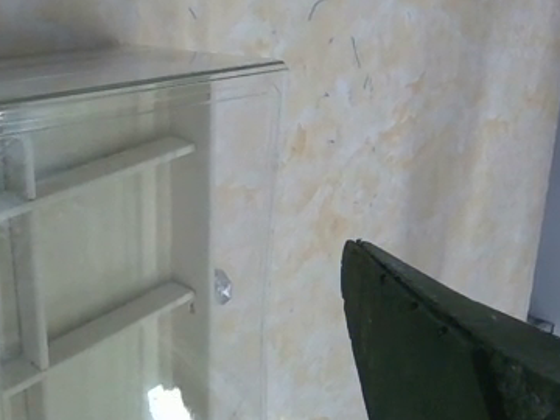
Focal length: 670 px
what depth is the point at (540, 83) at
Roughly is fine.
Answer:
712 mm
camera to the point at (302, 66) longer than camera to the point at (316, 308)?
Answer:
nope
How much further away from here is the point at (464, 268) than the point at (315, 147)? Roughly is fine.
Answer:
223 mm
